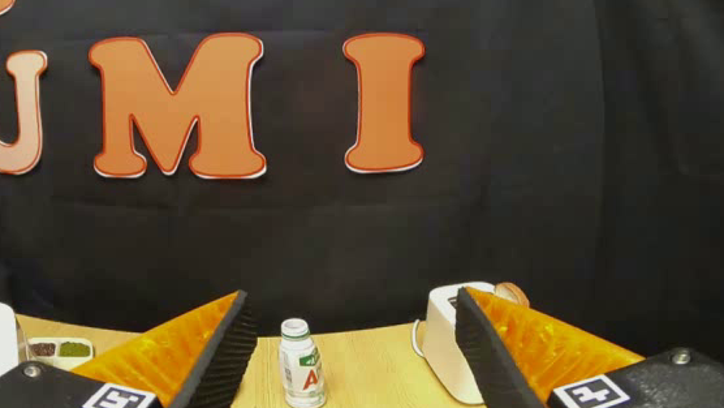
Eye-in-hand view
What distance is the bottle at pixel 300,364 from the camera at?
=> Depth: 55.4cm.
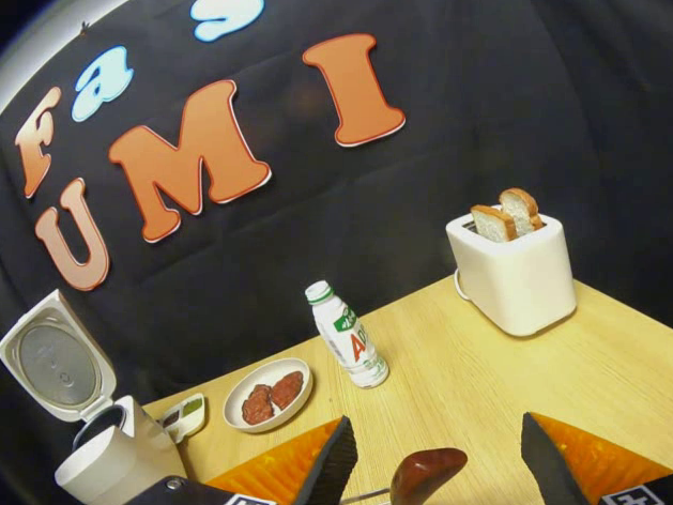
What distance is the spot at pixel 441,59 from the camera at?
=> Depth: 66.2cm.
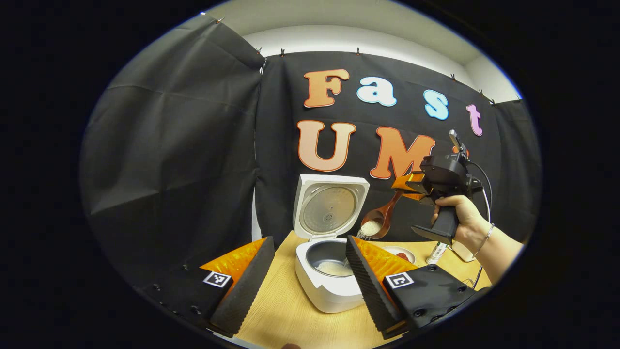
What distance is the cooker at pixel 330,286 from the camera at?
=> Depth: 26.6cm.
